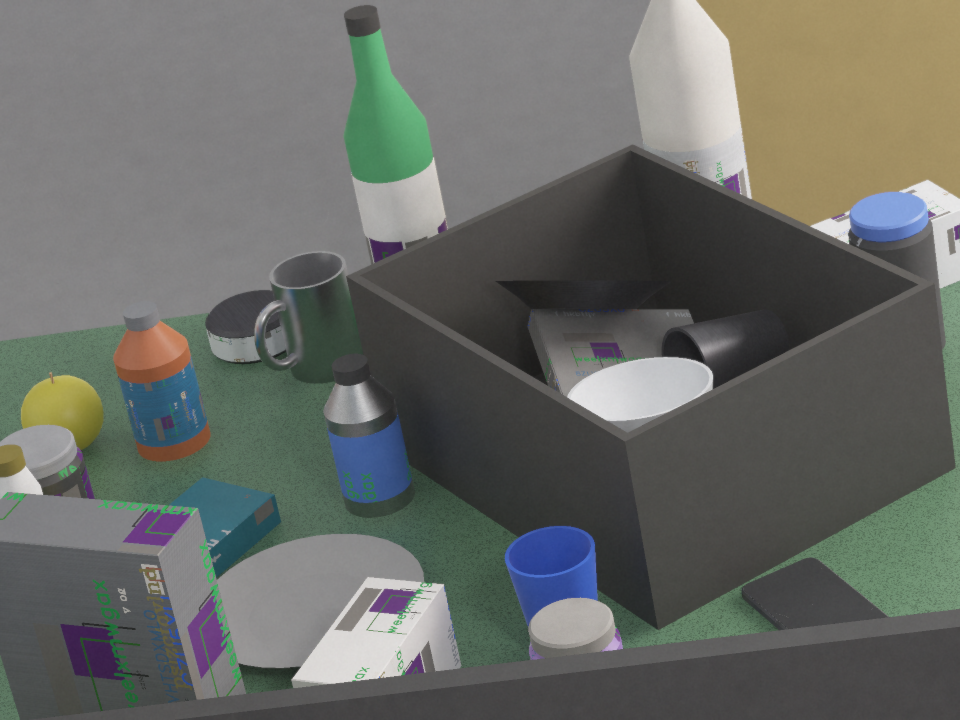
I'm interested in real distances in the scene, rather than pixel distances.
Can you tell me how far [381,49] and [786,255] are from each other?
0.434 metres

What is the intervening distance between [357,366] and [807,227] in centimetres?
38.4

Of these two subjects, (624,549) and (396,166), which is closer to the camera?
(624,549)

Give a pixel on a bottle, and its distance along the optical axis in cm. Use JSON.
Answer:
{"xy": [159, 387], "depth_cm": 263.5}

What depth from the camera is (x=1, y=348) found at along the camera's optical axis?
2.914 metres

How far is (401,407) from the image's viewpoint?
8.391 ft

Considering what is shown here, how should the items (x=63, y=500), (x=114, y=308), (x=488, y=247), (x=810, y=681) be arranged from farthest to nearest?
(x=114, y=308) → (x=488, y=247) → (x=63, y=500) → (x=810, y=681)

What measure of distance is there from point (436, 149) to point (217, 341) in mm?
2345

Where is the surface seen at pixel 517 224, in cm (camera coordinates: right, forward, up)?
(3.2, 261.5, 11.6)

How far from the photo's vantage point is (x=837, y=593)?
2303mm

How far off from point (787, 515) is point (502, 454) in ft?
0.774

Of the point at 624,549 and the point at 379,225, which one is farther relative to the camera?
the point at 379,225

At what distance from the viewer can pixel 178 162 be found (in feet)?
17.219

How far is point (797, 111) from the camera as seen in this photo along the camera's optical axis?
13.285ft

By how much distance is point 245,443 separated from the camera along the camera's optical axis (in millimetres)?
2674

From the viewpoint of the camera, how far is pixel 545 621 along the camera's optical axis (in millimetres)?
2166

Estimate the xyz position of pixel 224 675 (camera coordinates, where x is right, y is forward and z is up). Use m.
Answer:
(-0.187, 2.224, -0.231)

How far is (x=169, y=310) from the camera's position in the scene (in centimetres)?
476.9
